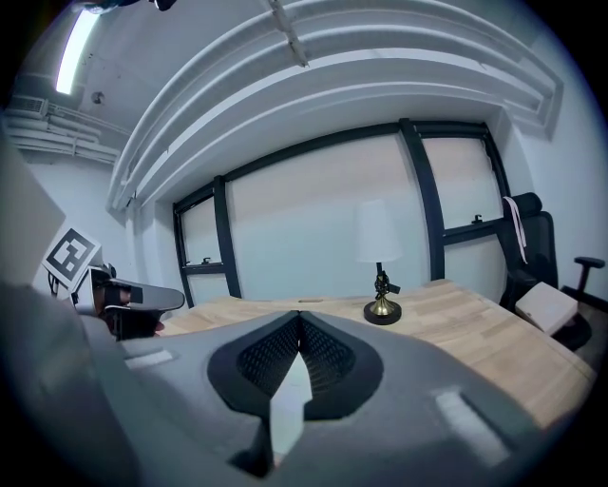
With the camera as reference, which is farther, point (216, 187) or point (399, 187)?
point (216, 187)

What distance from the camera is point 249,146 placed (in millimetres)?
879

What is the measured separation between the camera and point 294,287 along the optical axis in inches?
42.00

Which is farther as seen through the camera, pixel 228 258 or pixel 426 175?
pixel 228 258

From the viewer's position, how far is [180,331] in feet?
1.414

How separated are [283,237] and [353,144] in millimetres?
858

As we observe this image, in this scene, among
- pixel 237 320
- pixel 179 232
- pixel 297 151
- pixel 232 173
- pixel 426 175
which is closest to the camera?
pixel 237 320

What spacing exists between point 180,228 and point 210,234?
0.613 metres

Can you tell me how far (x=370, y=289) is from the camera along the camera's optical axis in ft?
2.968

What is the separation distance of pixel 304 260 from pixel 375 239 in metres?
0.719

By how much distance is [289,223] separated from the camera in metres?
1.052

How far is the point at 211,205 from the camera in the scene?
127.5 cm

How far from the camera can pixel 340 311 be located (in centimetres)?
50.1

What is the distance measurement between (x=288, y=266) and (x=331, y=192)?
2.039ft

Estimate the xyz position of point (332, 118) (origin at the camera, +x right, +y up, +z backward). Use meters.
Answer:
(0.184, 0.763, -0.718)

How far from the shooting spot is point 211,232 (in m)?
1.313

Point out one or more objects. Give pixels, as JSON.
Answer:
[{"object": "sheet", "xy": [291, 399]}]

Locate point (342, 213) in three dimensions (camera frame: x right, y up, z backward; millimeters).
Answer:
(263, 191, -936)
